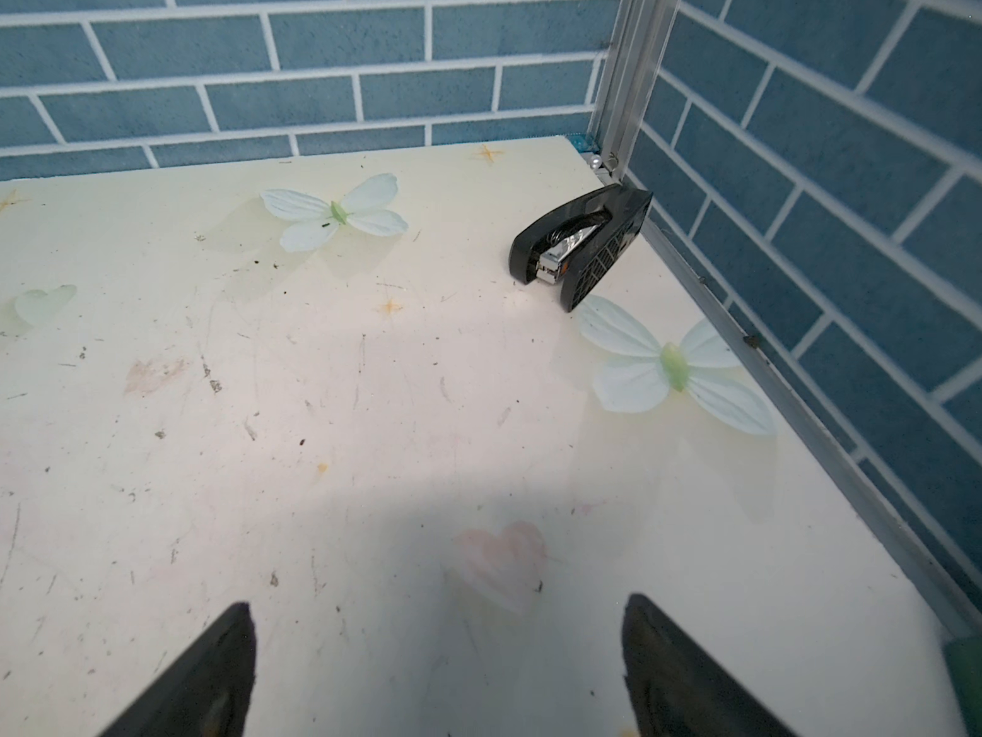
on the wrist cam picture how far up or down is the black stapler at (574, 241) from where the fingers aim
Measure in centimeters.
3.6 centimeters up.
Estimate how far from the lens the black stapler at (574, 241) is. Measure in centimeters.
27.0 centimeters.
I need to center on the black stapler at (574, 241). Shift left or right?
Right.
